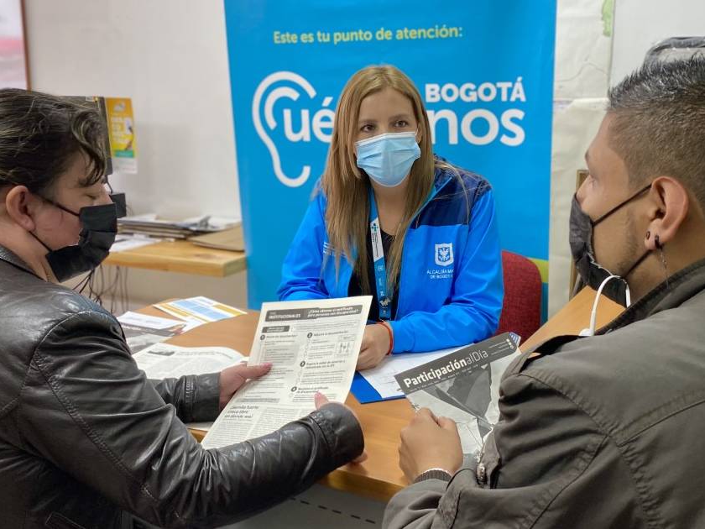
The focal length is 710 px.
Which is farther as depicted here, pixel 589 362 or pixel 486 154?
pixel 486 154

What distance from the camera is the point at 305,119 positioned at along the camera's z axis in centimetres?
276

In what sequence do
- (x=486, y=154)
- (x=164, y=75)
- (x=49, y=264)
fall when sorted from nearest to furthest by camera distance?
(x=49, y=264), (x=486, y=154), (x=164, y=75)

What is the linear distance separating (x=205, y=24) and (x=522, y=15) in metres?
1.72

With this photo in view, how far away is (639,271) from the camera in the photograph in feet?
3.15

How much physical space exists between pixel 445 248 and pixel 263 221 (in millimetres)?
1202

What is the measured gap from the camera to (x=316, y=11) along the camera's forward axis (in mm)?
2642

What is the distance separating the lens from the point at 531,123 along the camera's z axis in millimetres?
2401

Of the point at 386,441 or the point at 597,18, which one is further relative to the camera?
the point at 597,18

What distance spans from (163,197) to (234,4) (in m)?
1.31

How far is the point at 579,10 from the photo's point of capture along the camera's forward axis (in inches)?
103

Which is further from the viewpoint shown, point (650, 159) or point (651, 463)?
point (650, 159)

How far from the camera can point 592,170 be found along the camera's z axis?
1004mm

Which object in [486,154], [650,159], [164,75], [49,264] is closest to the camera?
[650,159]

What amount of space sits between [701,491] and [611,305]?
159 centimetres

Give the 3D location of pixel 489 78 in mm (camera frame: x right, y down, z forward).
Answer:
(475, -643, 2440)

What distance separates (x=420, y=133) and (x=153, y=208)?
2.26 metres

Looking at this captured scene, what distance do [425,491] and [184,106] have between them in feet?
9.89

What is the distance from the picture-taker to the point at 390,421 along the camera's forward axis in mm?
1385

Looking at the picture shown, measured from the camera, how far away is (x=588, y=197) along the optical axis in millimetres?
1032

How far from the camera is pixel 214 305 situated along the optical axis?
2258 millimetres

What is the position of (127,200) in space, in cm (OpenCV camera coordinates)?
(-121, -35, 389)

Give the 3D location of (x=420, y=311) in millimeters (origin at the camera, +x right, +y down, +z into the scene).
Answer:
(177, 123, 1843)
